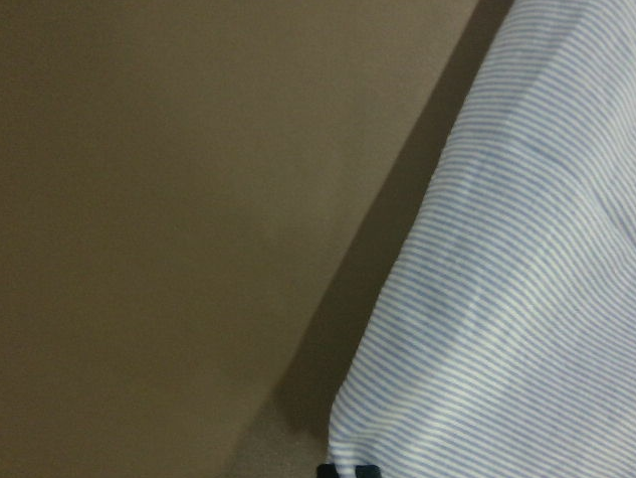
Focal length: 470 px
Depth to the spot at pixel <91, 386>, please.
approximately 15.0 centimetres

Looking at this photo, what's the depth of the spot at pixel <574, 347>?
approximately 17.4 centimetres

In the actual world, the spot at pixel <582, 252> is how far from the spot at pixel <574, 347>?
approximately 3.7 centimetres

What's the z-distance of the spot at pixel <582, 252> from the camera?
approximately 16.5 centimetres

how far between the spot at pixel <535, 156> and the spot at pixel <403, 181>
approximately 4.5 centimetres

